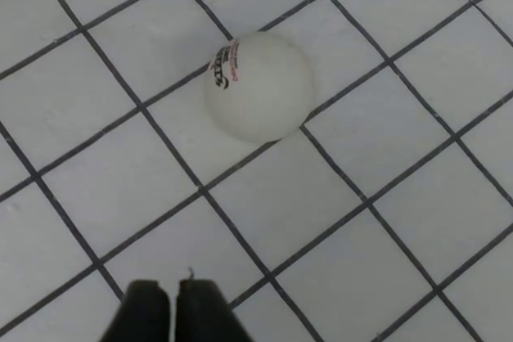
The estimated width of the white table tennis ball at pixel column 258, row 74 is 3.9 cm.
